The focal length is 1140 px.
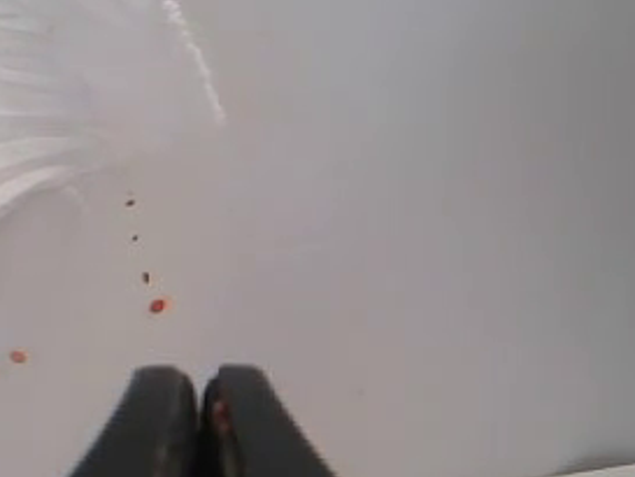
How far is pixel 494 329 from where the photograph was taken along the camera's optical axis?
0.674 metres

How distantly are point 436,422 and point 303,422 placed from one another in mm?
77

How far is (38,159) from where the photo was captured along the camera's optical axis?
1.929 feet

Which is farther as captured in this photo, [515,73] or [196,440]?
[515,73]

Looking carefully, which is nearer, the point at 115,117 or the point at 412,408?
the point at 115,117

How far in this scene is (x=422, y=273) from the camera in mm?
657

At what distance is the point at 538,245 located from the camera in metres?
0.660

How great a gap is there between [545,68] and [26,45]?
274 mm

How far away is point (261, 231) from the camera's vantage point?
0.636 m

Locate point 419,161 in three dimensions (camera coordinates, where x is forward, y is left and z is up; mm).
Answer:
(634, -55, 42)

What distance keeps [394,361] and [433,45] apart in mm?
183

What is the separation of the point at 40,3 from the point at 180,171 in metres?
0.120

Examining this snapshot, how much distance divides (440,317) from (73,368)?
21.1cm

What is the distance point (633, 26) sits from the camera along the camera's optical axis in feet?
2.053

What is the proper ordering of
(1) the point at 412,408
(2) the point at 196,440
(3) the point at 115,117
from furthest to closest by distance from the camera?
(1) the point at 412,408 → (3) the point at 115,117 → (2) the point at 196,440

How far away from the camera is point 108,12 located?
22.26 inches

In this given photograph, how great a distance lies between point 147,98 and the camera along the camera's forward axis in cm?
58.7

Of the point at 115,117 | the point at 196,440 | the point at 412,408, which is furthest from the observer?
the point at 412,408

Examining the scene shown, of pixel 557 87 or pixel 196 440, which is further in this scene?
pixel 557 87

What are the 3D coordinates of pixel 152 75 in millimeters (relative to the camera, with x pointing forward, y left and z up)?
(582, 85, 84)

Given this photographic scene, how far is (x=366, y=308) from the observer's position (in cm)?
65.9

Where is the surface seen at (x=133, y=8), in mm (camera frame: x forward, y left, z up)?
(567, 92, 116)

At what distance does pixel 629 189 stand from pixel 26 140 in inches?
12.95
